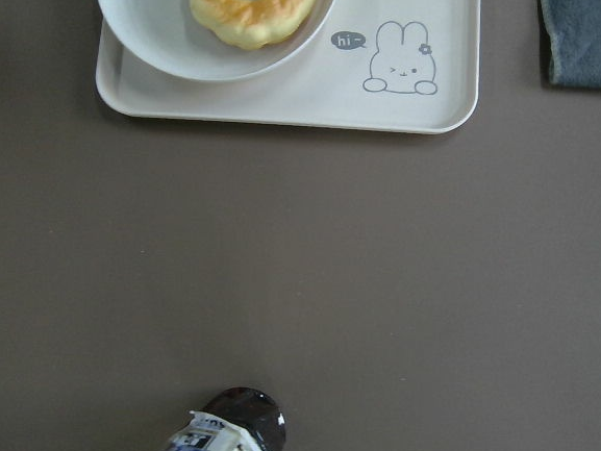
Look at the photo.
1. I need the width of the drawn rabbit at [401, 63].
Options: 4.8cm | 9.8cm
4.8cm
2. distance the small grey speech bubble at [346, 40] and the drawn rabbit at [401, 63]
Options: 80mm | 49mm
49mm
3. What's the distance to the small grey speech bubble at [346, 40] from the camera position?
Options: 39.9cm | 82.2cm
39.9cm
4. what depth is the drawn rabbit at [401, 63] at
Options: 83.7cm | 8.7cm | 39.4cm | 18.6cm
39.4cm
